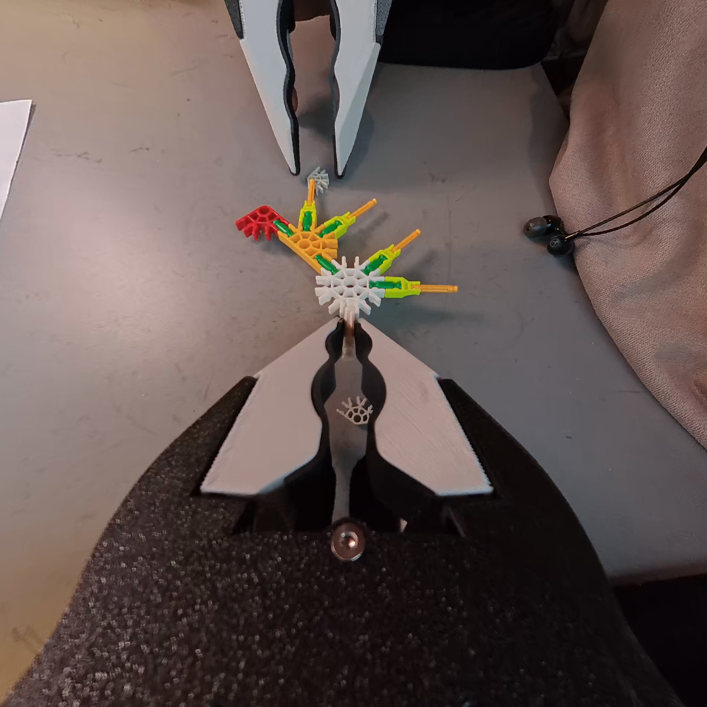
What is the depth value of the surface at <696, 563>?
Options: 0.064 metres | 0.139 metres

0.139 metres

What is the depth value of the surface at <387, 424>?
Options: 0.080 metres | 0.046 metres

0.080 metres

What is the depth value of the surface at <408, 415>?
Options: 0.140 metres | 0.083 metres

0.083 metres

What is the depth value of the surface at <85, 475>?
Options: 0.145 metres | 0.073 metres

0.145 metres

